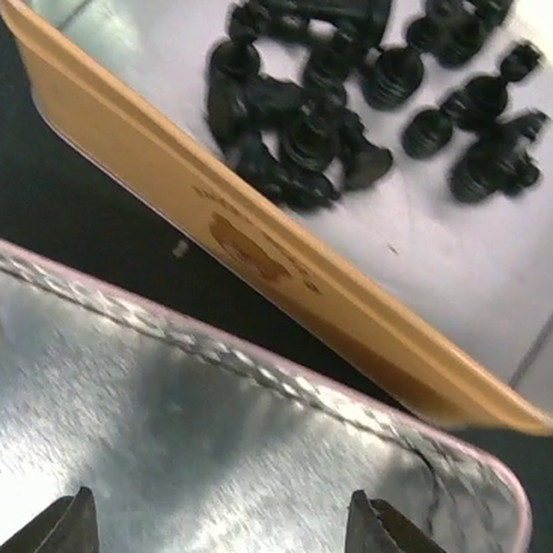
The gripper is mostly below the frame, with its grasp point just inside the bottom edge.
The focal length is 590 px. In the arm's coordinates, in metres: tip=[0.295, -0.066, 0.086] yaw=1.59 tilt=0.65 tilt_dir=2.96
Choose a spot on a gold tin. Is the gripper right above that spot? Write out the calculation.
Gold tin: pixel (234, 217)
Spot straight below the gripper: (187, 489)
Gap right in the picture ≈ 0.007 m
Gap up in the picture ≈ 0.070 m
Picture right, in the arm's axes = (cos(yaw), sin(yaw)) = (cos(1.59), sin(1.59)) = (-0.019, 1.000)
Picture up, in the arm's axes = (-sin(yaw), cos(yaw)) = (-1.000, -0.019)
Move = gap right * picture right + gap up * picture up = 0.007 * (-0.019, 1.000) + 0.070 * (-1.000, -0.019) = (-0.070, 0.006) m
Target = tip + move = (0.295, -0.066) + (-0.070, 0.006) = (0.225, -0.060) m
Length of the move = sqrt((-0.070)^2 + 0.006^2) = 0.070 m
Lined up (within 0.02 m)? 0.070 >= 0.02, so no
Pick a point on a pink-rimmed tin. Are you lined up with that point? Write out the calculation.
Pink-rimmed tin: pixel (130, 415)
Spot straight below the gripper: (187, 489)
Gap right in the picture ≈ -0.018 m
Gap up in the picture ≈ 0.021 m
Picture right, in the arm's axes = (cos(yaw), sin(yaw)) = (cos(1.59), sin(1.59)) = (-0.019, 1.000)
Picture up, in the arm's axes = (-sin(yaw), cos(yaw)) = (-1.000, -0.019)
Move = gap right * picture right + gap up * picture up = -0.018 * (-0.019, 1.000) + 0.021 * (-1.000, -0.019) = (-0.021, -0.018) m
Target = tip + move = (0.295, -0.066) + (-0.021, -0.018) = (0.274, -0.084) m
Length of the move = sqrt((-0.021)^2 + (-0.018)^2) = 0.028 m
Lined up (within 0.02 m)? 0.028 >= 0.02, so no
